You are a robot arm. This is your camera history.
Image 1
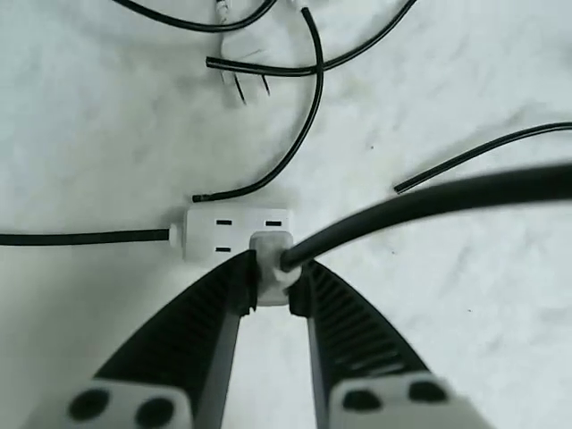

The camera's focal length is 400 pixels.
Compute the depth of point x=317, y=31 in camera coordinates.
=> ~20 cm
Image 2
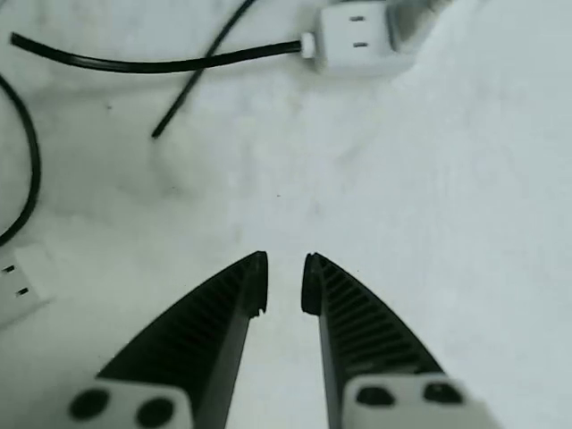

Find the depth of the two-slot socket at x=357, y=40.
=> ~19 cm
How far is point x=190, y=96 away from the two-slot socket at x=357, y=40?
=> ~9 cm
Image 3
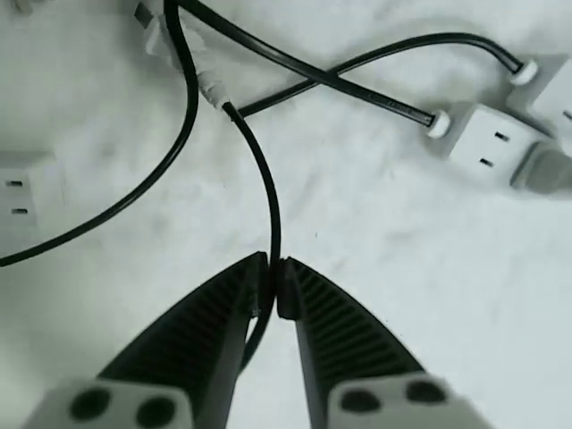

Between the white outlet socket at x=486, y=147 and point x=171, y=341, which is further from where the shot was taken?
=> The white outlet socket at x=486, y=147
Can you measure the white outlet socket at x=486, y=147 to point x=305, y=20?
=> ~9 cm
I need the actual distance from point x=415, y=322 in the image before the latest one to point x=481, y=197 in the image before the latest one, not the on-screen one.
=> ~7 cm
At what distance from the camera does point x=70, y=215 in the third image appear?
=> ~19 cm
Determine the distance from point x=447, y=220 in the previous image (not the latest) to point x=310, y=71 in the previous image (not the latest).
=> ~10 cm
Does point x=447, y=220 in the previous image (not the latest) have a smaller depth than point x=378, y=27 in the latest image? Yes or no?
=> No
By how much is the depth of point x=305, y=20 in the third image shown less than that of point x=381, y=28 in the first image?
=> 4 cm
